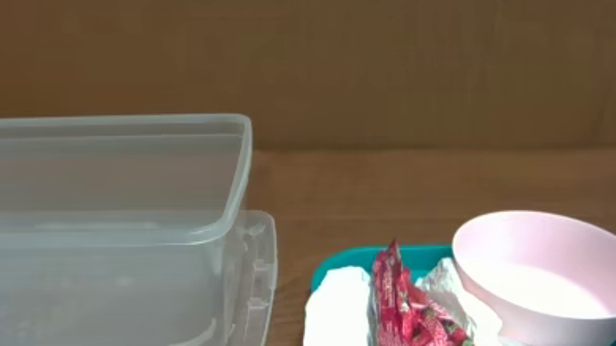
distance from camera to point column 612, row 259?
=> Roughly 341 millimeters from the viewpoint.
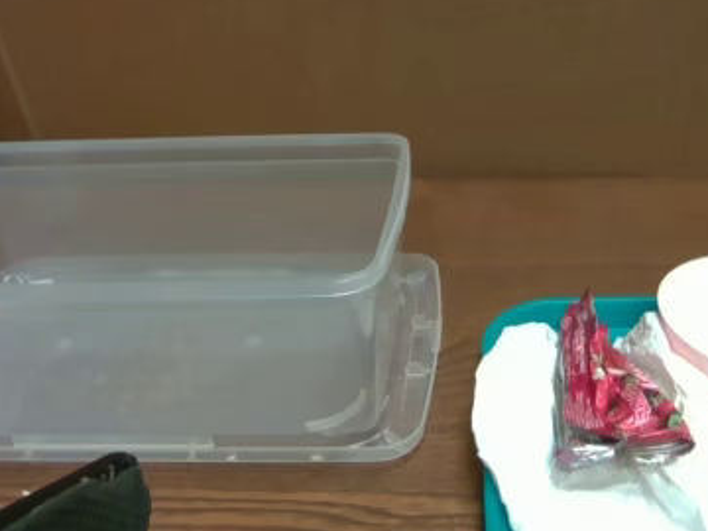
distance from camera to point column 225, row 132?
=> Roughly 649 millimeters from the viewpoint.
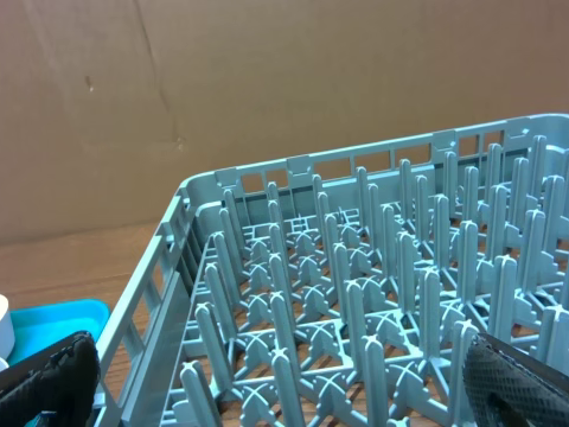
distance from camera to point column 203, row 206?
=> Roughly 505 millimeters from the viewpoint.
